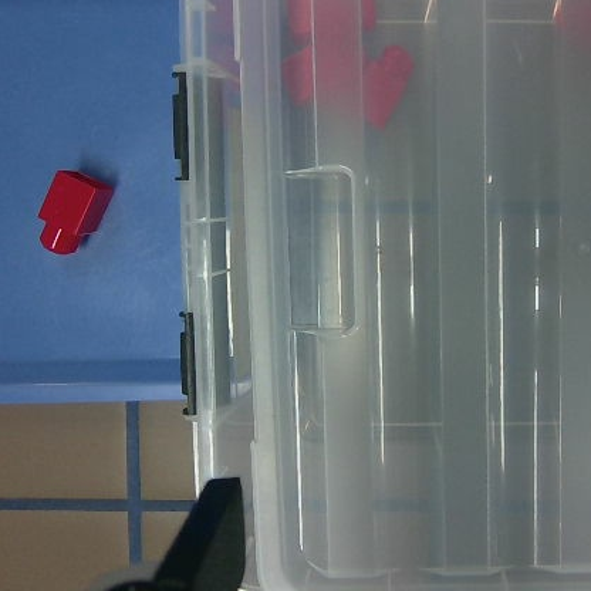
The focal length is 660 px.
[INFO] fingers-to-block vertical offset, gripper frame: up by 52 mm
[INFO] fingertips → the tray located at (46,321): 431 mm
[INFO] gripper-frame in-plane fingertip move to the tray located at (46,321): left by 273 mm, then down by 32 mm
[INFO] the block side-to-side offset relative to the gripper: left by 236 mm
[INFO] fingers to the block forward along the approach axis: 309 mm
